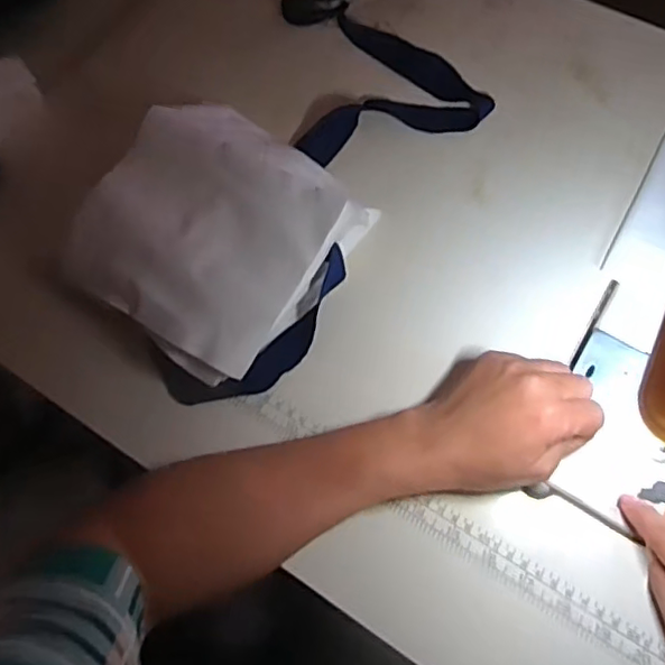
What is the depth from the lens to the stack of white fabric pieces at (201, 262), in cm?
49.0
